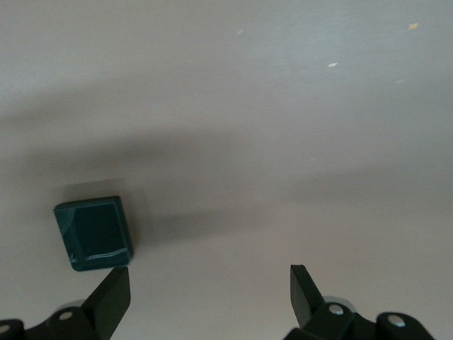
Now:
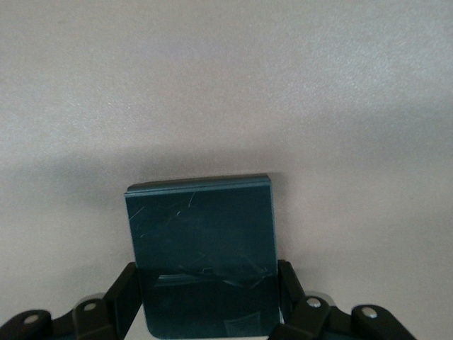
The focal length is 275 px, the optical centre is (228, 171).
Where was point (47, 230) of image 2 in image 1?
[19, 223]
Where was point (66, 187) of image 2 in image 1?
[26, 202]
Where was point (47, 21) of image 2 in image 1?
[8, 128]
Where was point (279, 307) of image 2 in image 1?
on the gripper
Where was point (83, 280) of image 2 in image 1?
[40, 245]
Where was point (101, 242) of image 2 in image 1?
[46, 227]
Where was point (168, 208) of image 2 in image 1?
[71, 212]
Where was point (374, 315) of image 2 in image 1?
on the gripper
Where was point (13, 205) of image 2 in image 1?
[0, 212]
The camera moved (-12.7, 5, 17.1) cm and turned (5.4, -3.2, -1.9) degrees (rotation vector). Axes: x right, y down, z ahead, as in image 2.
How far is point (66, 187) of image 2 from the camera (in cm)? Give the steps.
In image 1: (26, 202)
Lens distortion: small
With the camera's turn undone = (26, 202) rotated by (-5.4, 3.2, 1.9) degrees = (45, 221)
Parallax in y = 221 - 187 = 34 px
Pixels from centre = 221 - 171 = 50 px
Depth = (focal length × move down - pixels from centre × move ahead) / parallax = (275 × 5 - 50 × 17.1) / 34 = (1375 - 855) / 34 = 520 / 34 = 15.3 cm
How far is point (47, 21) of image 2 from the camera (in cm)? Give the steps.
In image 1: (8, 128)
Lens distortion: small
With the camera's turn undone = (8, 128) rotated by (-5.4, 3.2, 1.9) degrees = (35, 149)
Parallax in y = 149 - 21 = 128 px
Pixels from centre = 149 - 171 = -22 px
Depth = (focal length × move down - pixels from centre × move ahead) / parallax = (275 × 5 - (-22) × 17.1) / 128 = (1375 - (-376.2)) / 128 = 1751.2 / 128 = 13.7 cm
